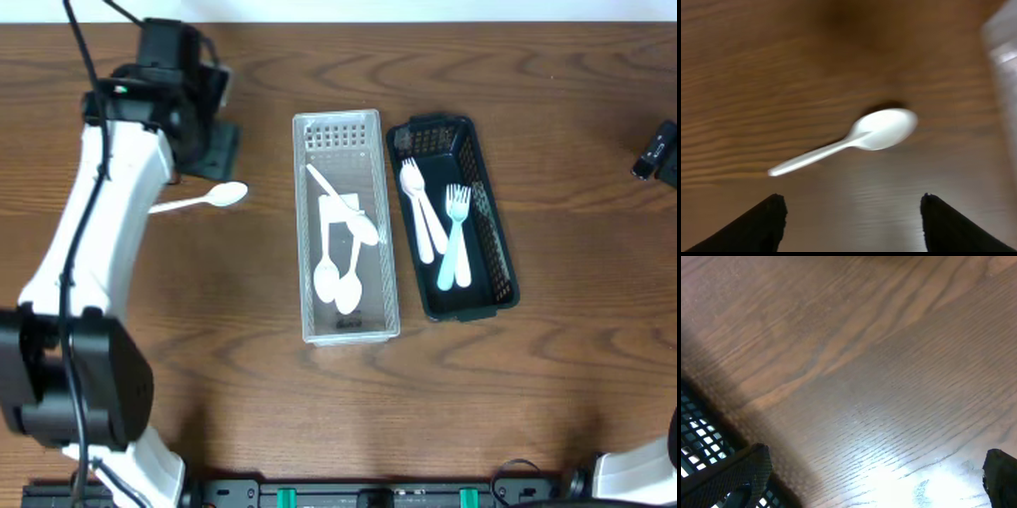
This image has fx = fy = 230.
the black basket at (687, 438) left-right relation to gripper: left
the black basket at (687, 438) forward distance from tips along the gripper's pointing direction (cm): 12.6
